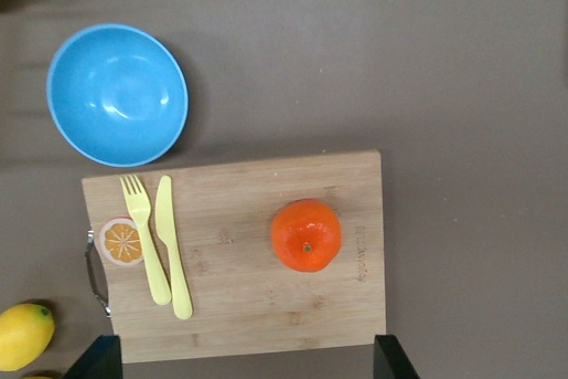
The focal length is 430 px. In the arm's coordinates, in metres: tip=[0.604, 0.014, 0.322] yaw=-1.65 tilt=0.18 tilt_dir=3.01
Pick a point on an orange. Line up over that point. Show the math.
Orange: pixel (306, 232)
Where the gripper would land: (268, 162)
Gap right in the image ≈ 0.037 m
Gap up in the image ≈ -0.058 m
Image right, in the arm's axes = (cos(yaw), sin(yaw)) = (cos(-1.65), sin(-1.65)) = (-0.079, -0.997)
Image up, in the arm's axes = (-sin(yaw), cos(yaw)) = (0.997, -0.079)
Move = gap right × image right + gap up × image up = 0.037 × (-0.079, -0.997) + (-0.058) × (0.997, -0.079) = (-0.061, -0.032) m
New position = tip + move = (0.604, 0.014) + (-0.061, -0.032) = (0.543, -0.018) m
Distance to move = √((-0.061)² + (-0.032)²) = 0.069 m
Lined up before moving (within 0.02 m)? 0.069 ≥ 0.02, so no
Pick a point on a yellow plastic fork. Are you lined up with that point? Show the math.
Yellow plastic fork: pixel (138, 204)
Where the gripper would land: (268, 162)
Gap right in the image ≈ -0.144 m
Gap up in the image ≈ -0.043 m
Image right, in the arm's axes = (cos(yaw), sin(yaw)) = (cos(-1.65), sin(-1.65)) = (-0.079, -0.997)
Image up, in the arm's axes = (-sin(yaw), cos(yaw)) = (0.997, -0.079)
Move = gap right × image right + gap up × image up = -0.144 × (-0.079, -0.997) + (-0.043) × (0.997, -0.079) = (-0.031, 0.147) m
New position = tip + move = (0.604, 0.014) + (-0.031, 0.147) = (0.573, 0.161) m
Distance to move = √((-0.031)² + 0.147²) = 0.150 m
Lined up (within 0.02 m)? 0.150 ≥ 0.02, so no
